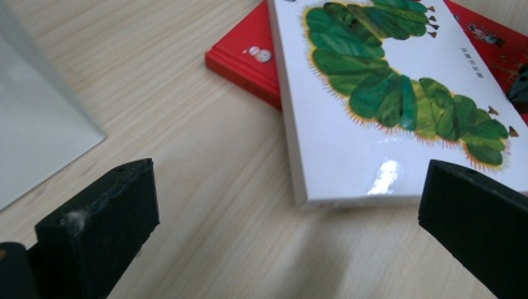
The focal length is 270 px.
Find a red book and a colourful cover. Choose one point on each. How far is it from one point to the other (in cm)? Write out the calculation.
Red book: at (240, 57), depth: about 15.6 cm
Colourful cover: at (396, 102), depth: about 13.8 cm
Gap in the image plane: about 8.6 cm
Depth gap = 15.6 - 13.8 = 1.8 cm
Distance = sqrt(gap in the image plane^2 + depth gap^2) = sqrt(8.6^2 + 1.8^2) = 8.8 cm
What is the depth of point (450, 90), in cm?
14.8
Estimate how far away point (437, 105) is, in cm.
14.1
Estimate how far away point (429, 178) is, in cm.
8.2
